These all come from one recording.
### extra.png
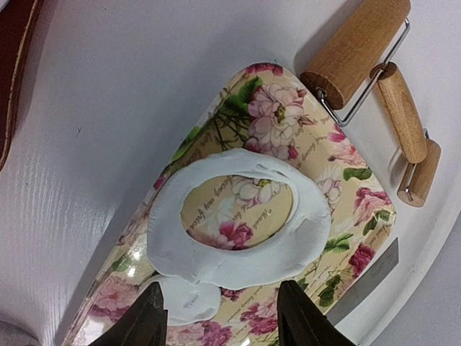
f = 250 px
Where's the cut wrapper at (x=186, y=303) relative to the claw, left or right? Left
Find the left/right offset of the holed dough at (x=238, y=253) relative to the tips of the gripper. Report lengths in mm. 8 mm right
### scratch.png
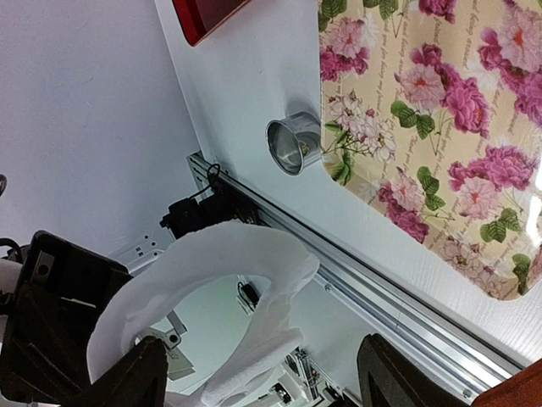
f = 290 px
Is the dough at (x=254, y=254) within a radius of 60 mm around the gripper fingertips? Yes
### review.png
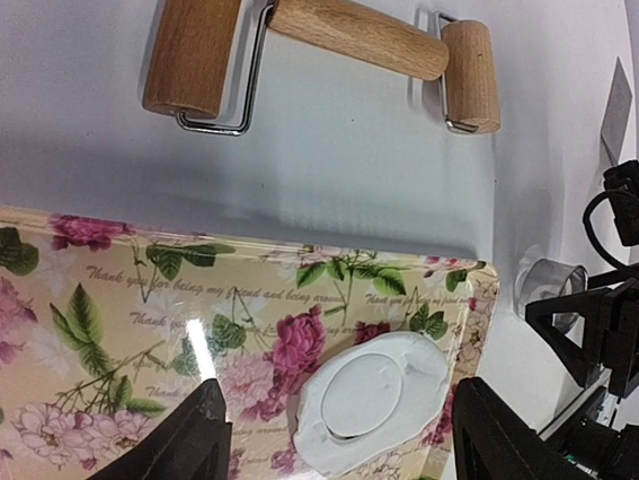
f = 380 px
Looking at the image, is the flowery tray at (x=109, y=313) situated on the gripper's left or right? Left
